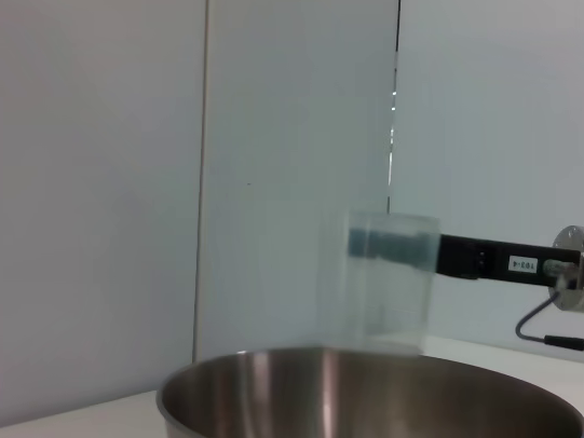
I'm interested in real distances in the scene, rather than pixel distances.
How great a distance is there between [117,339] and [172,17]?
1.022 feet

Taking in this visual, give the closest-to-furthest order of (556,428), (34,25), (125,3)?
1. (556,428)
2. (34,25)
3. (125,3)

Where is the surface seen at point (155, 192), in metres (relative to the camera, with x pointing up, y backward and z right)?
(0.026, -0.632, -0.131)

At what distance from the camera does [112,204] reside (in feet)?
1.947

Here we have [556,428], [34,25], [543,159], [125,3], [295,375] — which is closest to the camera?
[556,428]

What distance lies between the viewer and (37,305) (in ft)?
1.778

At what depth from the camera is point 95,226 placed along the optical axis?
0.580 metres

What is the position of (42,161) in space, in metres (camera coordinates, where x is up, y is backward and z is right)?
(0.047, -0.537, -0.205)

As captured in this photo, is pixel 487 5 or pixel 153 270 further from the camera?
pixel 487 5

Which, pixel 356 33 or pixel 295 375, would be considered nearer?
pixel 295 375

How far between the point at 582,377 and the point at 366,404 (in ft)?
1.396

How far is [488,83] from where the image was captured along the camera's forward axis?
35.36 inches

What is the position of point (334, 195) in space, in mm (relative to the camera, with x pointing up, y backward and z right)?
(31, -873, 56)

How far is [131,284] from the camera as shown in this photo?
2.015ft

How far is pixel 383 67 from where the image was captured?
958 millimetres

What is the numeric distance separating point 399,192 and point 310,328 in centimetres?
26.3

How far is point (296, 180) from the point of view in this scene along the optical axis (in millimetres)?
807

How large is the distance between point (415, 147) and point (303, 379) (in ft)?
1.952

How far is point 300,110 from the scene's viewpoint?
80.7 cm

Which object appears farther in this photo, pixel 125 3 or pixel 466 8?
pixel 466 8

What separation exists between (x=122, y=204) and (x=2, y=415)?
0.664 feet

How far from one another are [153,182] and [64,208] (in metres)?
0.099

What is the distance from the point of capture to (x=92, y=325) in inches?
22.97
